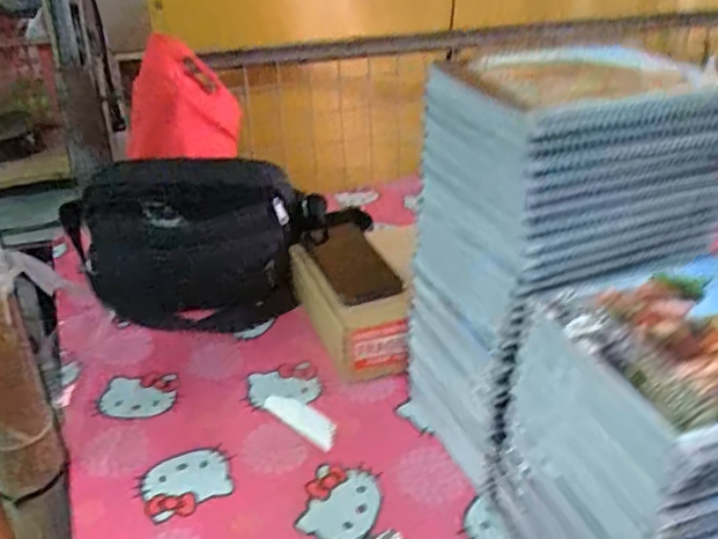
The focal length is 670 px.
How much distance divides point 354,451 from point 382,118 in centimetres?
82.3

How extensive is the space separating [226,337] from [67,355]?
0.181 meters

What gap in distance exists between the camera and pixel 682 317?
0.430 m

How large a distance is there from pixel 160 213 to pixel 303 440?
351mm

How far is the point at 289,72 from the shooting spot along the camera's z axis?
1.159 metres

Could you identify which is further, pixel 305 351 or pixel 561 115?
pixel 305 351

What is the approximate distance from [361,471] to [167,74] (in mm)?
649

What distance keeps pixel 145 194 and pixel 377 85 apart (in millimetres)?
579

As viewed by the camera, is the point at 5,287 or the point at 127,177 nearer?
the point at 5,287

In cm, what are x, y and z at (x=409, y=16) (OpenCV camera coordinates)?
(10.2, -50.4, 133.7)

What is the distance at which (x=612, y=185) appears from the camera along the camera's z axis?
468 millimetres

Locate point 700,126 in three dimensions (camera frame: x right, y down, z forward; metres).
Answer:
(0.245, -0.103, 0.477)

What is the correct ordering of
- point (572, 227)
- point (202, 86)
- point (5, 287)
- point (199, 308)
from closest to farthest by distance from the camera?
point (572, 227) → point (5, 287) → point (199, 308) → point (202, 86)

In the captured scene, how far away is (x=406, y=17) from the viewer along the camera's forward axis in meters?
1.338

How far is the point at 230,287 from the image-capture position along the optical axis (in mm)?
874

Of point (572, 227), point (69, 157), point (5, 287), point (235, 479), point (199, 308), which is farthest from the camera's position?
point (69, 157)

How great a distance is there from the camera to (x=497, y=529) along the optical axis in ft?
1.859

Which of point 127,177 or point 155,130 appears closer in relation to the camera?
point 127,177

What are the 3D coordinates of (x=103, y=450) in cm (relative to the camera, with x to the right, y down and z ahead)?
(-24.6, 17.4, 65.2)

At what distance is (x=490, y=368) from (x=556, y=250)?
11.3 centimetres

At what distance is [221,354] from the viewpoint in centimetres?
79.0

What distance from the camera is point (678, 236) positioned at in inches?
20.50

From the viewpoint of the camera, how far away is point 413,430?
26.31 inches
